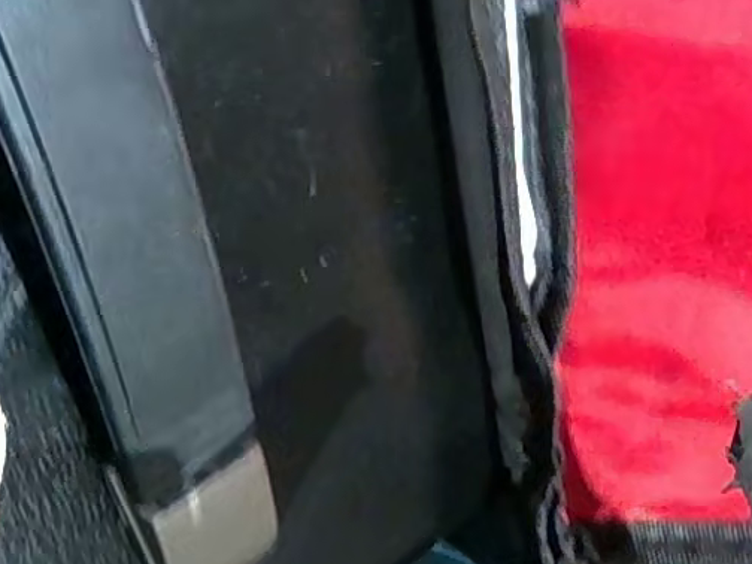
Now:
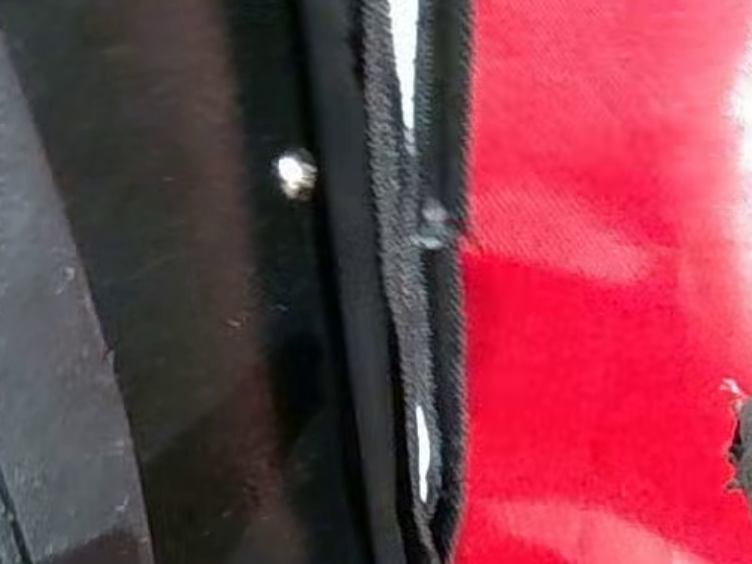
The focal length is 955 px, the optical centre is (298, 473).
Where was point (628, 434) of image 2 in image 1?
[744, 205]
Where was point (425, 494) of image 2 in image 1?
[532, 280]
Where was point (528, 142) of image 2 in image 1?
out of view
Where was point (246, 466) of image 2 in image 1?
[344, 223]
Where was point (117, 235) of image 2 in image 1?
out of view
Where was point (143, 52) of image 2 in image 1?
out of view
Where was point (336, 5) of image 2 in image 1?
out of view
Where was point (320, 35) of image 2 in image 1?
out of view
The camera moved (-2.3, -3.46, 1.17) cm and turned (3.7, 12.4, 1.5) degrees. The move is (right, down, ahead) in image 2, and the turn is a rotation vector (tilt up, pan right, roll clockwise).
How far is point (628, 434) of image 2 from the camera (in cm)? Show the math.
Match in image 1: (744, 205)
Lens distortion: small
Corrected for the turn = (744, 205) rotated by (-3.7, -12.4, -1.5) degrees = (502, 279)
Shift in y = 279 - 434 = -155 px
Pixels from centre = 279 - 473 = -194 px
Depth = (focal length * move down - pixels from centre * move ahead) / shift = (955 * (-3.46) - (-194) * 1.17) / (-155) = (-3304.3 - (-226.98)) / (-155) = -3077.32 / (-155) = 19.9 cm
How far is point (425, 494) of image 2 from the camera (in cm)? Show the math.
Match in image 1: (532, 280)
Lens distortion: small
Corrected for the turn = (532, 280) rotated by (-3.7, -12.4, -1.5) degrees = (315, 345)
Shift in y = 345 - 494 = -149 px
Pixels from centre = 345 - 473 = -128 px
Depth = (focal length * move down - pixels from centre * move ahead) / shift = (955 * (-3.46) - (-128) * 1.17) / (-149) = (-3304.3 - (-149.76)) / (-149) = -3154.54 / (-149) = 21.2 cm
